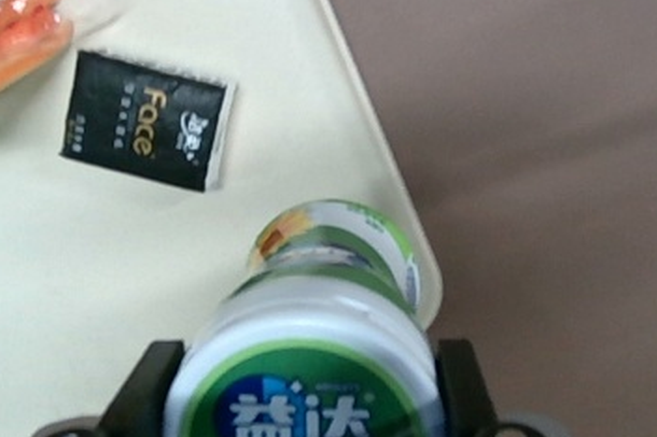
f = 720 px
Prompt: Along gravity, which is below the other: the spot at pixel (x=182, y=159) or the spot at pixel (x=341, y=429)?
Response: It's the spot at pixel (x=182, y=159).

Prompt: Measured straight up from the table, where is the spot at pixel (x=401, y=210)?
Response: It's 0.000 m up.

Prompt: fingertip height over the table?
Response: I'd estimate 0.212 m.

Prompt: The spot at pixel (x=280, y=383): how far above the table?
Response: It's 0.238 m up.

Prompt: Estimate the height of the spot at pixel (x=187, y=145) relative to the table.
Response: It's 0.032 m up.

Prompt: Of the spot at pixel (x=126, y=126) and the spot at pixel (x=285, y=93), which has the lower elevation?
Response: The spot at pixel (x=285, y=93) is lower.

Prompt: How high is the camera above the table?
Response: It's 0.353 m up.

